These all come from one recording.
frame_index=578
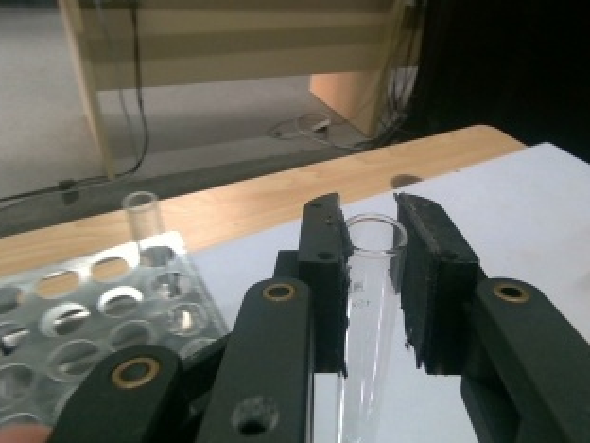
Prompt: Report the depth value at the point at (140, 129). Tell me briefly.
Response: It's roughly 1.68 metres from the lens.

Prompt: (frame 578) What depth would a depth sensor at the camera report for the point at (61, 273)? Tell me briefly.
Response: Close to 0.21 metres.

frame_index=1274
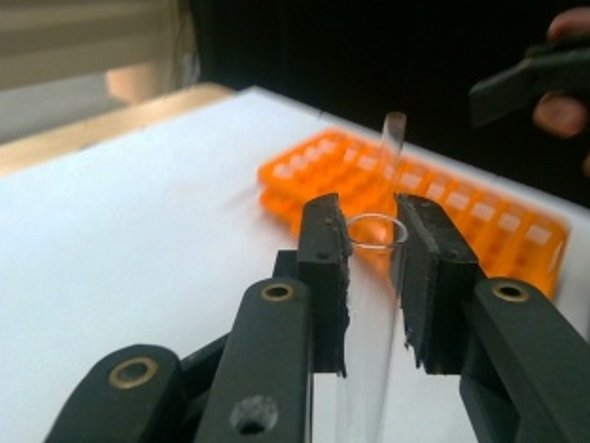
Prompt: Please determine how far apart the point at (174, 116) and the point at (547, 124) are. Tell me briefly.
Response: I'd say 0.48 metres.

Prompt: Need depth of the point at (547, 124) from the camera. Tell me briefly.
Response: The camera is 0.23 metres from the point at (547, 124).

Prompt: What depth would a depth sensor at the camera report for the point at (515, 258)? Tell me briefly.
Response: Maybe 0.29 metres.

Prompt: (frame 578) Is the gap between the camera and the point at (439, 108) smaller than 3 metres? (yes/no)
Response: yes

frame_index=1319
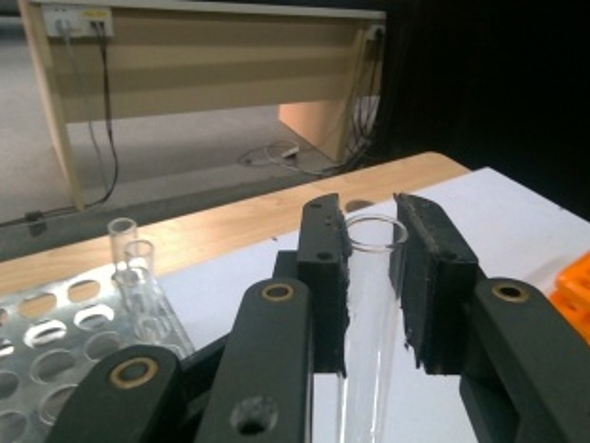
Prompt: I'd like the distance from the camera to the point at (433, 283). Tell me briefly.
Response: Roughly 0.08 metres from the viewpoint.

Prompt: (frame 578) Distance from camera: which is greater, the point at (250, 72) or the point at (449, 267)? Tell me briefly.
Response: The point at (250, 72) is the more distant one.

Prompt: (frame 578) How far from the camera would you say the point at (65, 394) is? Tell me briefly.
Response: Approximately 0.16 metres.

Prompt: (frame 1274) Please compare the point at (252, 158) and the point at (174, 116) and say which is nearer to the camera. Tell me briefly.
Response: Pretty sure it's the point at (252, 158).

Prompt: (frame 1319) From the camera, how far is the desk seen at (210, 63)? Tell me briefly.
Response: The desk seen at (210, 63) sits about 1.51 metres away.

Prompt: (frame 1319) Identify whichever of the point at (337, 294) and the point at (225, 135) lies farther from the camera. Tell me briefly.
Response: My answer is the point at (225, 135).

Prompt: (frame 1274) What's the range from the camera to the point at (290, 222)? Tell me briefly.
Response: Around 0.36 metres.

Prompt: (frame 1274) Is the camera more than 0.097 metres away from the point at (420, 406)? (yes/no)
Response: yes

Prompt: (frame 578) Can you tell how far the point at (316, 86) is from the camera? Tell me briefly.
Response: 2.28 metres from the camera.

